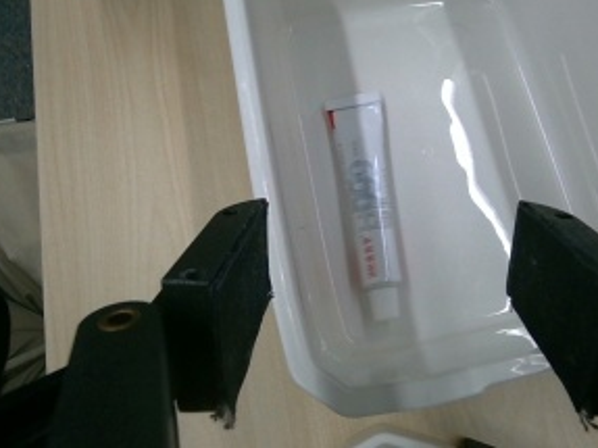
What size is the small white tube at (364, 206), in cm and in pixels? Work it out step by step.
True size ~ 13.8 cm
Endpoints: (352, 97), (378, 318)
Size in pixels = sqrt((378 - 352)**2 + (318 - 97)**2) = 223 px
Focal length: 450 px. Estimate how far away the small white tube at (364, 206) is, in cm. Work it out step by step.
Depth = focal length * true size / size in pixels = 450 * 13.8 / 223 = 27.8 cm
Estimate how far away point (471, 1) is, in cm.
31.5
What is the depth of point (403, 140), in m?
0.29
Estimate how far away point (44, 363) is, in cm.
36.2
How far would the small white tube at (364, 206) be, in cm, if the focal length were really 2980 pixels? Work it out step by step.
Depth = focal length * true size / size in pixels = 2980 * 13.8 / 223 = 184.4 cm
